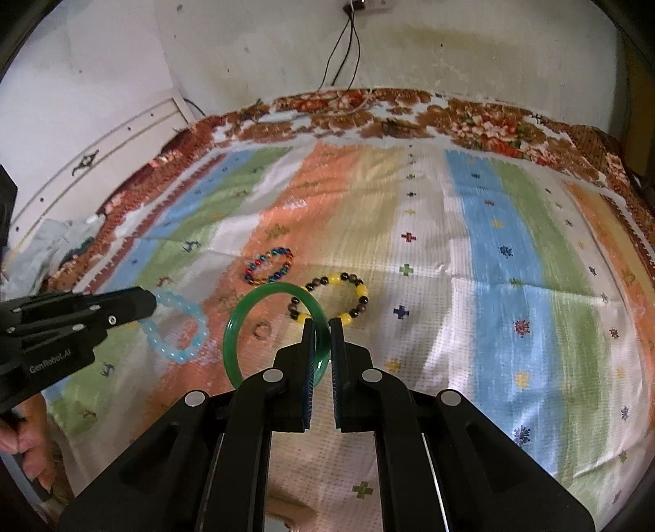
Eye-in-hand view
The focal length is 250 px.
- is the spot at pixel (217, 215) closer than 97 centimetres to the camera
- yes
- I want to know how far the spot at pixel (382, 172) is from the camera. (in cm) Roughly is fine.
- Looks like 45 centimetres.
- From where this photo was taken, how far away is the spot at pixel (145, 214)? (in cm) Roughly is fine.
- Around 51 centimetres.
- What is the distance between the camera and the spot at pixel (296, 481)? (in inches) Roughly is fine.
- Around 6 inches.
